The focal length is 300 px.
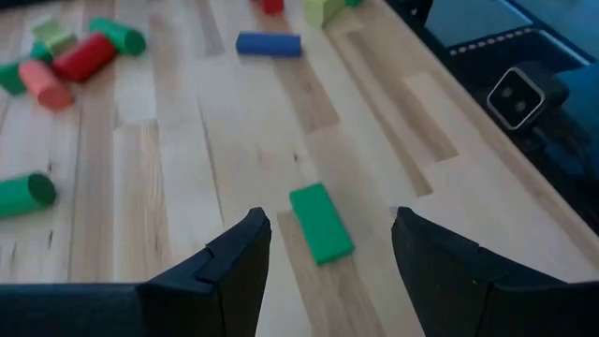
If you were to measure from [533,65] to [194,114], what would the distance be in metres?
0.32

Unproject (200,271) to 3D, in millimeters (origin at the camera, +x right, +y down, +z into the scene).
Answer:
(-21, 21, 63)

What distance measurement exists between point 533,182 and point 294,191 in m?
0.21

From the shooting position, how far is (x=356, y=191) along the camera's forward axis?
26.0cm

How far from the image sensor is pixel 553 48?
1575 mm

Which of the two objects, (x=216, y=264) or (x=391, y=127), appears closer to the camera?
(x=216, y=264)

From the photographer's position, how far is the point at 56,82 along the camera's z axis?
31.1cm

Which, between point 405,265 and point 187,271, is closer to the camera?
point 187,271

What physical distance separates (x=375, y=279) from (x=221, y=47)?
1.042 ft

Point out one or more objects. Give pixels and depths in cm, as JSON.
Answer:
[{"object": "flat green block", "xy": [321, 222], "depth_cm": 23.2}]

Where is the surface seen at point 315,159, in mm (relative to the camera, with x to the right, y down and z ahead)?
(12, -11, 279)

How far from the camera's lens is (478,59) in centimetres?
154.6

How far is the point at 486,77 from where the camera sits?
1.066 ft

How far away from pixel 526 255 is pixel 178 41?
1.406 feet

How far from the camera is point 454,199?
9.92 inches

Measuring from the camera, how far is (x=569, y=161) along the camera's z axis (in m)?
0.25

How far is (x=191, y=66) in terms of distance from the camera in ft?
1.17

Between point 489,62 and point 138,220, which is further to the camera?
point 489,62
